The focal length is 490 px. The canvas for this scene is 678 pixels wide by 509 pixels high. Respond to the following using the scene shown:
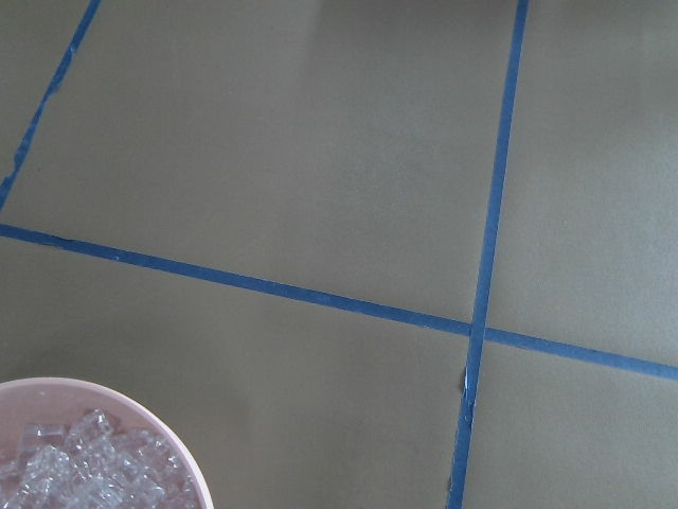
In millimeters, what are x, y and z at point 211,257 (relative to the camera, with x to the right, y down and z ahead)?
(-103, 3, 392)

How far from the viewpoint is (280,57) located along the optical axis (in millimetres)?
451

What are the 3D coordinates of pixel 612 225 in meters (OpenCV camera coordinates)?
(0.224, -0.023, 0.403)

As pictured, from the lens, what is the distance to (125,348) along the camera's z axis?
1.212ft

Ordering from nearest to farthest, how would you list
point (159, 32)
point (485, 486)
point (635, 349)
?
point (485, 486), point (635, 349), point (159, 32)

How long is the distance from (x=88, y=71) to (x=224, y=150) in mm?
152

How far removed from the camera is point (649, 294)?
386 mm

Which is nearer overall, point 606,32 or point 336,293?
point 336,293

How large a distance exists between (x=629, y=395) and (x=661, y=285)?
9.2 centimetres

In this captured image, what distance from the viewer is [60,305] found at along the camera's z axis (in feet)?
1.243

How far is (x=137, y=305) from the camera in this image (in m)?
0.379

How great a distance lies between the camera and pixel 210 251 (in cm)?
39.3

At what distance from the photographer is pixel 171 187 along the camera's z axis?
0.410m

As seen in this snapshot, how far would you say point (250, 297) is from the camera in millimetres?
382

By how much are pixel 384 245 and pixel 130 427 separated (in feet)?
0.725

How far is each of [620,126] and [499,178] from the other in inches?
4.85

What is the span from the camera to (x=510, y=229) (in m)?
0.401

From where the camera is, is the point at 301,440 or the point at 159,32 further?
the point at 159,32

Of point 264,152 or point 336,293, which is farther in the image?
point 264,152

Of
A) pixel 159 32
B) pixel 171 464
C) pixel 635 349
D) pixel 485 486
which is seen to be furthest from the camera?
pixel 159 32

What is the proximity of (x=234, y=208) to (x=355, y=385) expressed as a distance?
17.2cm

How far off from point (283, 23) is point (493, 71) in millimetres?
201

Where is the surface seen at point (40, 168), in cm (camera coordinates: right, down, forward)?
(-25.4, -7.2, 41.4)
